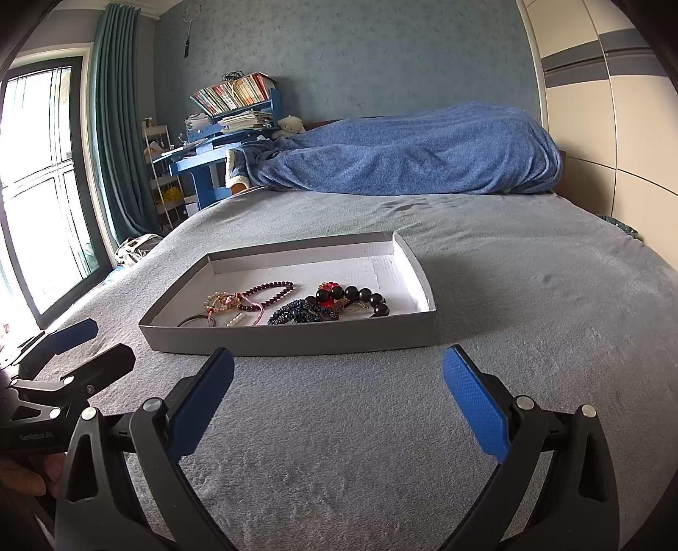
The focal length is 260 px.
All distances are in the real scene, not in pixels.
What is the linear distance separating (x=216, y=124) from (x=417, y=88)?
1.395m

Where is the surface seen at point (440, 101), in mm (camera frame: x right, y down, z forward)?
(688, -1169, 1334)

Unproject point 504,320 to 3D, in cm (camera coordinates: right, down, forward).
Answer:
(16.6, 4.2, 21.7)

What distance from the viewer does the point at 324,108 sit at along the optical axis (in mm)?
1507

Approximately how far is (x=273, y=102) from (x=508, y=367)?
1.837m

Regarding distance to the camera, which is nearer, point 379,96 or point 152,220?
point 379,96

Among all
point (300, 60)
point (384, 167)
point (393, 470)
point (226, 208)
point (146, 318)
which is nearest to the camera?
point (393, 470)

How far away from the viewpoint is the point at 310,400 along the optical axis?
17.5 centimetres

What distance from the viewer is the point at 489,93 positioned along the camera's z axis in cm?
120.4

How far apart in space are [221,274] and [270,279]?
9.7 cm

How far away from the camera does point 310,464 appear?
0.129 m

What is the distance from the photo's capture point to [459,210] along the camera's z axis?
0.575 metres

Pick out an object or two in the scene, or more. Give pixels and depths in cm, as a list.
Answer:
- grey bedspread [530, 297]: 24.1 cm

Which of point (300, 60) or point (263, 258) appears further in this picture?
point (300, 60)

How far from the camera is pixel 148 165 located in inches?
63.03

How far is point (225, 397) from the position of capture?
17.8 centimetres

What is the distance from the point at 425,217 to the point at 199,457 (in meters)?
0.566

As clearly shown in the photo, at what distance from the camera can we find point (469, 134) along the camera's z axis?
0.801 metres
